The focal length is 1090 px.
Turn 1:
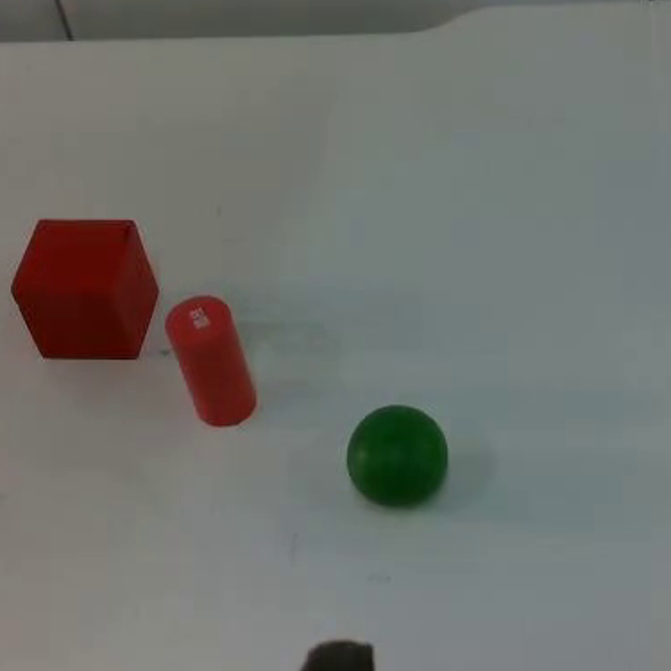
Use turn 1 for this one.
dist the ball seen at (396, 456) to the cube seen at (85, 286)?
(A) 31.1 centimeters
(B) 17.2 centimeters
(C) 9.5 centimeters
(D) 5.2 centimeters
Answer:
(B) 17.2 centimeters
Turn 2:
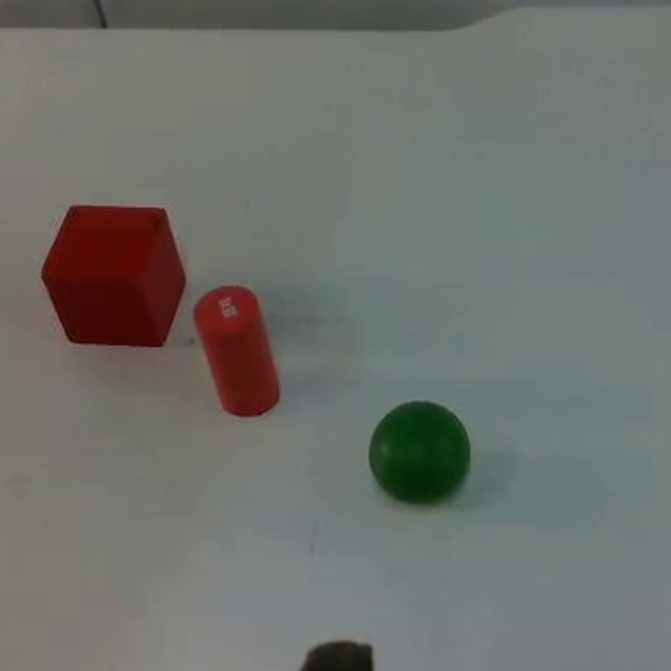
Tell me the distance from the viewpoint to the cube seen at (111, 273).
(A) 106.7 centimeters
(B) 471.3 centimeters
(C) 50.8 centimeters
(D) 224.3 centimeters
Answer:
(C) 50.8 centimeters
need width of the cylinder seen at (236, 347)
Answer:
2.8 centimeters
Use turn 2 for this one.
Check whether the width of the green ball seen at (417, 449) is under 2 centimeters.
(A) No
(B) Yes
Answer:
(A) No
